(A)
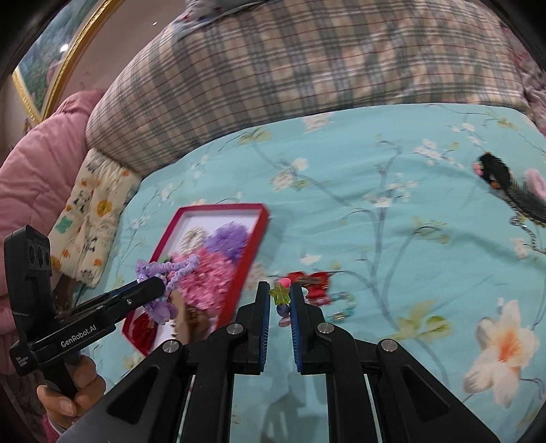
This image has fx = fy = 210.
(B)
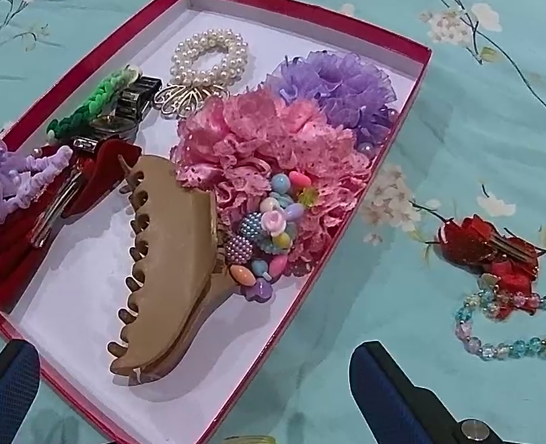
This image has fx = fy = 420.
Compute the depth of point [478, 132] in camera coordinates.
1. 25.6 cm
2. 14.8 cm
1.
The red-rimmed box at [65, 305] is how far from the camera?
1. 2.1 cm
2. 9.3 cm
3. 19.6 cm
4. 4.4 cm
3.
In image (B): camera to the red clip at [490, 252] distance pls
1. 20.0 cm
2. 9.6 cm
1.
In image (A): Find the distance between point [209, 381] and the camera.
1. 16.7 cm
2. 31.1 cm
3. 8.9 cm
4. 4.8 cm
4.
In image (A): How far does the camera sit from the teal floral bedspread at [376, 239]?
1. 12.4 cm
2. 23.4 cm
2.
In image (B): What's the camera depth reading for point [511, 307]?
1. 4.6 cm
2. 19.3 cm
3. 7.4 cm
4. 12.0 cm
2.
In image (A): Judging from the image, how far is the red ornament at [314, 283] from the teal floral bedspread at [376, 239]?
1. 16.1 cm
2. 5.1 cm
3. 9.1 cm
3.
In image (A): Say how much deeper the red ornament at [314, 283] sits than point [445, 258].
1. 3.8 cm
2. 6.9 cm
2.
